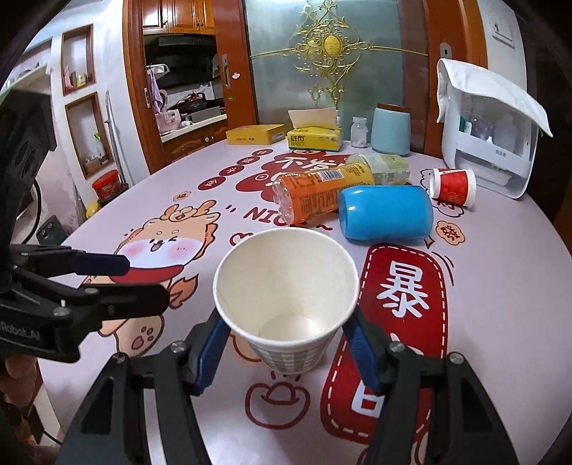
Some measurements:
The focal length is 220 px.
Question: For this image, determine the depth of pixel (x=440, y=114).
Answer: around 399 mm

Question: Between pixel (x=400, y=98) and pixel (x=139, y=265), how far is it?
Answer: around 766 mm

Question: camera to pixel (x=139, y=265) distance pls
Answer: around 246 mm

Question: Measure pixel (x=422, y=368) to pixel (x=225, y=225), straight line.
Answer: around 281 mm

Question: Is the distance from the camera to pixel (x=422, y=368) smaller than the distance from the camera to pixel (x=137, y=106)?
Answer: yes

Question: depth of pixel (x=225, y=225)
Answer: around 295 mm

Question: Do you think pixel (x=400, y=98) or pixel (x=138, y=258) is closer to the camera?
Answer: pixel (x=138, y=258)

